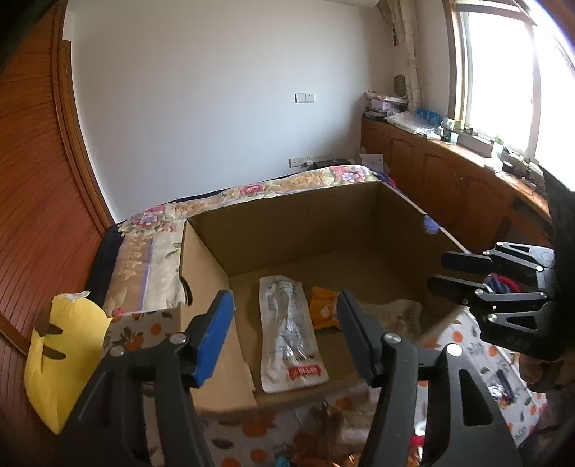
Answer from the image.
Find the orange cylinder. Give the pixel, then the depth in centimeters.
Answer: orange cylinder not found
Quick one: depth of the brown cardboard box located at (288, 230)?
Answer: 32.6 centimeters
